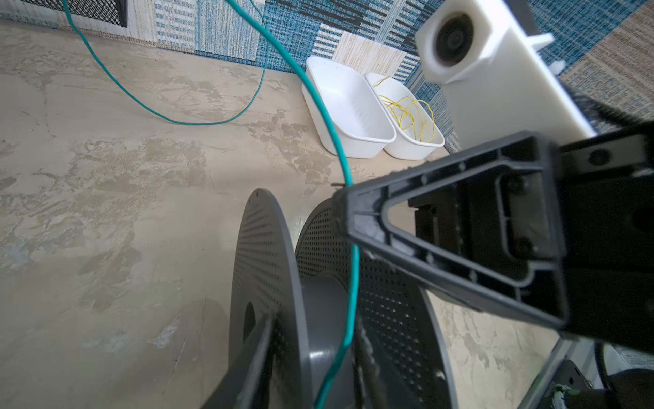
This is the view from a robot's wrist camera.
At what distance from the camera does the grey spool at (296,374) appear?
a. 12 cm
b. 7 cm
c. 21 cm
b

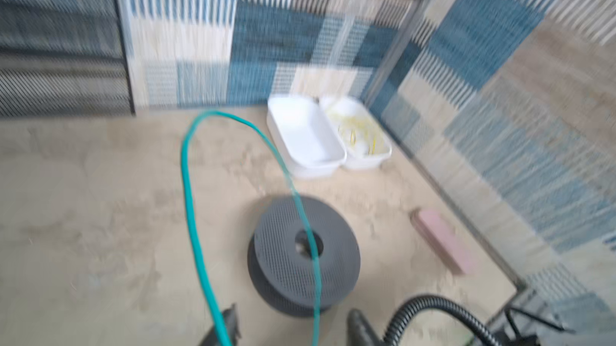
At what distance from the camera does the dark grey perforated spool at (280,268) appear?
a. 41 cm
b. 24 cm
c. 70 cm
a

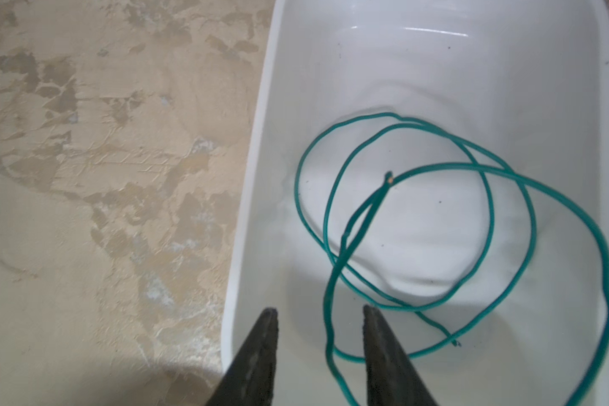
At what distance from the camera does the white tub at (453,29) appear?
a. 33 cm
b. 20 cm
b

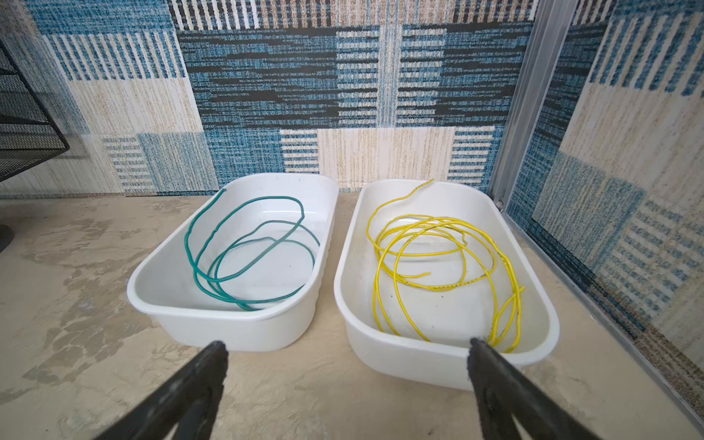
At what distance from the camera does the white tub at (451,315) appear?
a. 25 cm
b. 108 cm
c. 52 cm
a

